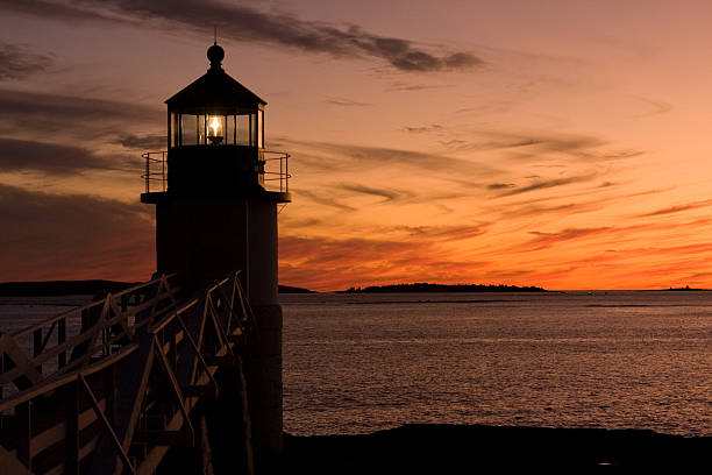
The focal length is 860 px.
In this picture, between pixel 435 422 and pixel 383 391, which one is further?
pixel 383 391

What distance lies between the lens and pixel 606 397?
154 feet

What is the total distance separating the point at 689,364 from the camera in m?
67.1

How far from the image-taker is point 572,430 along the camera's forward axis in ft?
97.6

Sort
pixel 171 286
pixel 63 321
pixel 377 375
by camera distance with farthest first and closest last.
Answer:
pixel 377 375 > pixel 171 286 > pixel 63 321

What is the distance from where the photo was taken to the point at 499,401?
4522 centimetres

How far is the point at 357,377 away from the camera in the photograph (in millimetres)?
54625

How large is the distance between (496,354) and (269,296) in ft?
184

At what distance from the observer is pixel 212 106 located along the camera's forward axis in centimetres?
2258

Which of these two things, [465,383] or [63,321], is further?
[465,383]

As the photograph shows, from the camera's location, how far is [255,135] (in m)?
22.6

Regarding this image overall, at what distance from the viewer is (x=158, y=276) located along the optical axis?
19562mm

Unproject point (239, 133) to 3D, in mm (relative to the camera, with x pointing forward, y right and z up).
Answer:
(22641, -3070, 2734)

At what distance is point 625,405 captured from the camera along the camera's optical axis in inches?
1713

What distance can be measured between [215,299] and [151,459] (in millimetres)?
9490

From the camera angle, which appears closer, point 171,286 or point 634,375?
point 171,286

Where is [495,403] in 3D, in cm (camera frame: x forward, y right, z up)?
(4450, 718, -856)

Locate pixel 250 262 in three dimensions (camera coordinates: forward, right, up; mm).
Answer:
(21453, -2620, -622)

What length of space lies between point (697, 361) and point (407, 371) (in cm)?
2709

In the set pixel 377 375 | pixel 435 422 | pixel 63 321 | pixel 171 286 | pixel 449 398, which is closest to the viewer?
pixel 63 321

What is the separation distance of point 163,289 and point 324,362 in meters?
47.2

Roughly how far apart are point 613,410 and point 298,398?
15.9m

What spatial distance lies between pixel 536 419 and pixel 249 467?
23.7 meters
